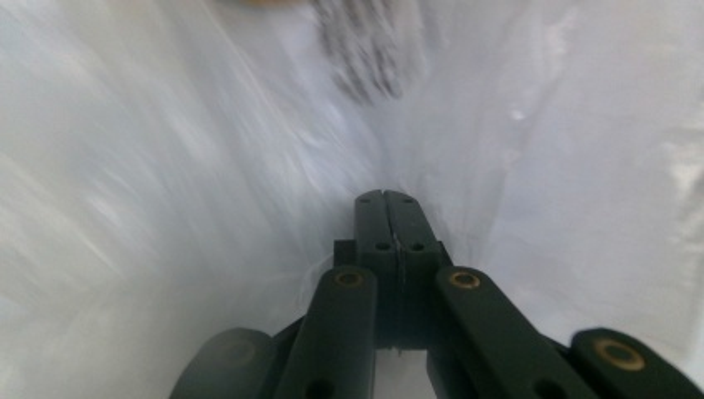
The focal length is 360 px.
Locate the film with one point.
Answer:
(208, 167)

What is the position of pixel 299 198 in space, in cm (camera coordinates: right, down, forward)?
(-1.7, 0.0, 12.2)

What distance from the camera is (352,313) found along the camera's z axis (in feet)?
0.200

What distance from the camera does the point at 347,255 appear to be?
87 mm

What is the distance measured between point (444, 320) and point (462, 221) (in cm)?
8.3

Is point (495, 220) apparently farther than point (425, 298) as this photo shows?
Yes

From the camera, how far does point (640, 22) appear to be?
0.480 feet

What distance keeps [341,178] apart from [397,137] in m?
0.025

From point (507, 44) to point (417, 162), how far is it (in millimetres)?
61

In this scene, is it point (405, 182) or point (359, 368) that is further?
point (405, 182)

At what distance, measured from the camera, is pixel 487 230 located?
5.78 inches

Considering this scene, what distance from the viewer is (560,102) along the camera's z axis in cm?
15.3

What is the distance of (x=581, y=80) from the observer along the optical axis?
15.3 centimetres

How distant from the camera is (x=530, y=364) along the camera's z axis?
0.050 m

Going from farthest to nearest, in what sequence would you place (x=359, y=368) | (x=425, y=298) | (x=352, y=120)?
(x=352, y=120)
(x=425, y=298)
(x=359, y=368)

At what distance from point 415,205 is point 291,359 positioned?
0.197 feet

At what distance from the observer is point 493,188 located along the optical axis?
142 mm

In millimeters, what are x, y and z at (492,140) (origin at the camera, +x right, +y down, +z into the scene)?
(54, -22, 137)
